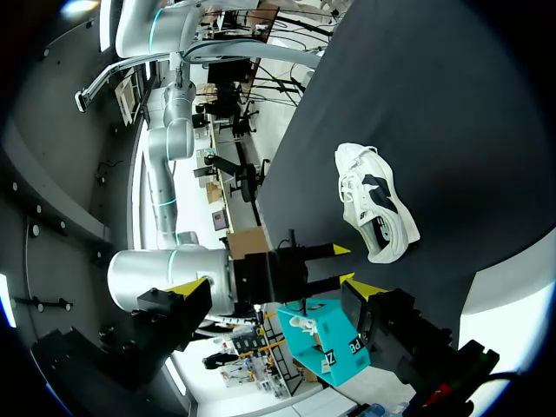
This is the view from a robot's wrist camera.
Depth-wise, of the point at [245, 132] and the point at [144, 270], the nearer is the point at [144, 270].
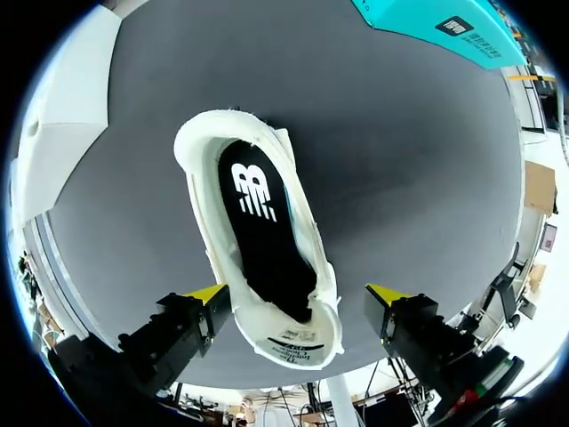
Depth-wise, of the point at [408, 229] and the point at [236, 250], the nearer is the point at [236, 250].
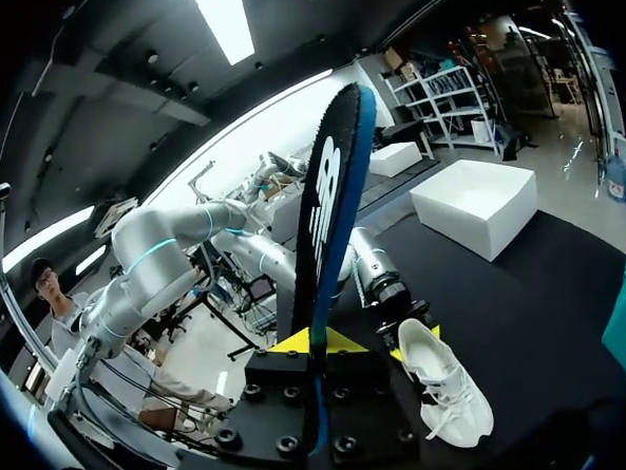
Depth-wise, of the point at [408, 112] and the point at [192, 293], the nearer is the point at [192, 293].
